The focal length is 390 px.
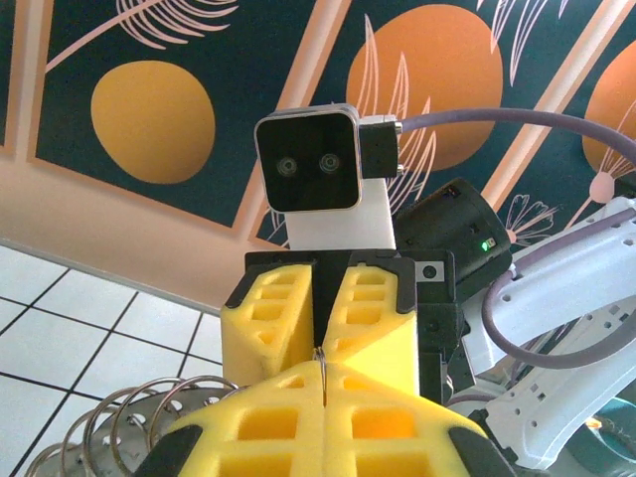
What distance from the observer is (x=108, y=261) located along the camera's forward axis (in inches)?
26.04

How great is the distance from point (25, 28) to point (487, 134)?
2.149ft

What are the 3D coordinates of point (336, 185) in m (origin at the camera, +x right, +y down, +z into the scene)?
(0.009, -0.024, 0.171)

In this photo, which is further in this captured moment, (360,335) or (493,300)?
(493,300)

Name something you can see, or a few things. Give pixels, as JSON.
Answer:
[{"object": "coils", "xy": [119, 421]}]

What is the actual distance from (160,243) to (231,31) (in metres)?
0.34

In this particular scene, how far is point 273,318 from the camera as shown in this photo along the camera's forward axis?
0.12 metres

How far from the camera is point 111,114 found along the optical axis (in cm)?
56.1

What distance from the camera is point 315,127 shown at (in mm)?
162

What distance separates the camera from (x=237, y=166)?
1.973 ft

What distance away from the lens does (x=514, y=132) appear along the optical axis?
591mm

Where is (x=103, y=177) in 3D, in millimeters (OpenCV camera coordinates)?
(-327, -97, 601)

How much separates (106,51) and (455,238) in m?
0.53

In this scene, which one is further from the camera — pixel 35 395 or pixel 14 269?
pixel 14 269

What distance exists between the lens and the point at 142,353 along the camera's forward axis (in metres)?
0.49

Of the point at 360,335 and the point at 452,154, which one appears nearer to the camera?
the point at 360,335

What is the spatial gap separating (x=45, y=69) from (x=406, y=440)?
2.177ft

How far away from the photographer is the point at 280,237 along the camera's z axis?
655 millimetres
